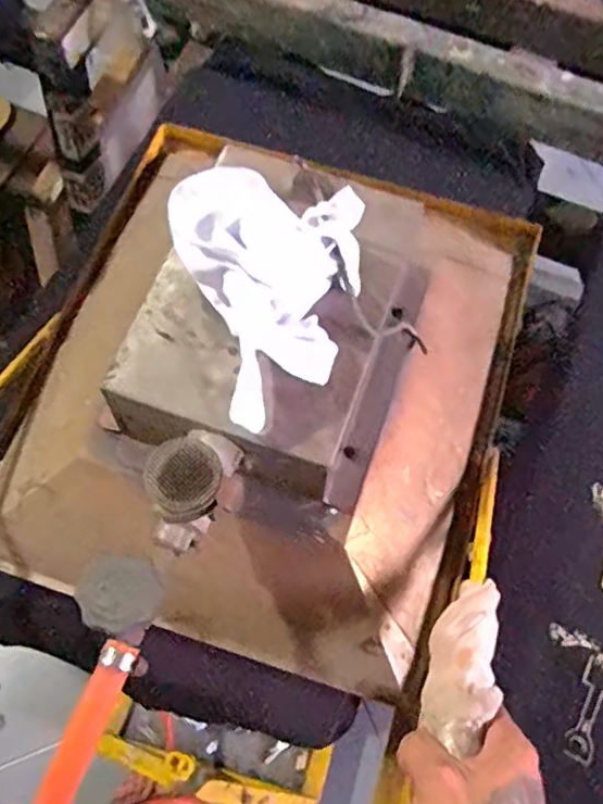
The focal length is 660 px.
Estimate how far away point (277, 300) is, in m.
0.363
